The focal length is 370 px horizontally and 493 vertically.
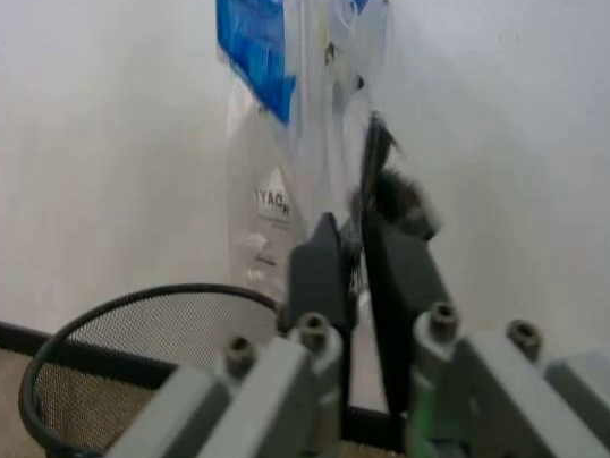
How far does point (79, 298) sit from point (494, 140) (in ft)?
2.511

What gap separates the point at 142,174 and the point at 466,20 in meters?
0.532

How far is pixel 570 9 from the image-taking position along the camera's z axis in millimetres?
437

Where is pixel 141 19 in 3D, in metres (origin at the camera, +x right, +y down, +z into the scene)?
(-0.260, -0.250, 0.587)

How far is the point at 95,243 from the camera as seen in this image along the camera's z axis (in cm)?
69.3

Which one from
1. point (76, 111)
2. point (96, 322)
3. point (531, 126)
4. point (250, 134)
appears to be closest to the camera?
point (96, 322)

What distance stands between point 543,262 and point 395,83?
0.275 meters

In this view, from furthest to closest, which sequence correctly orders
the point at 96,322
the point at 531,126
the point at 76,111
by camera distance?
the point at 76,111 > the point at 531,126 > the point at 96,322

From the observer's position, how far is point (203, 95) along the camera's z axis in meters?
0.579

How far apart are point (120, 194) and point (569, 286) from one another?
71.7cm

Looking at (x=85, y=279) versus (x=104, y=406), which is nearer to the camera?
(x=104, y=406)

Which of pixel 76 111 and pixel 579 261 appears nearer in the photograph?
pixel 579 261

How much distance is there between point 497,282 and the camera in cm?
51.8

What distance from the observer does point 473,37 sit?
1.541 ft

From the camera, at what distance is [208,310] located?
450mm

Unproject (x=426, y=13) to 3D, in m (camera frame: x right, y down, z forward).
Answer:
(0.160, -0.213, 0.479)

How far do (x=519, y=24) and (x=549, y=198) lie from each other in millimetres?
174

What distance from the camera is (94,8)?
606 millimetres

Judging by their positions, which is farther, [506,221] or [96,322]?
[506,221]

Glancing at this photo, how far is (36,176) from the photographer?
0.705 meters

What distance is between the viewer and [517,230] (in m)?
0.498

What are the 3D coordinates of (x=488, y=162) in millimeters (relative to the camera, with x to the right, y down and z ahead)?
(248, -67, 492)

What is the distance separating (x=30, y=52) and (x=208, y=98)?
1.168ft
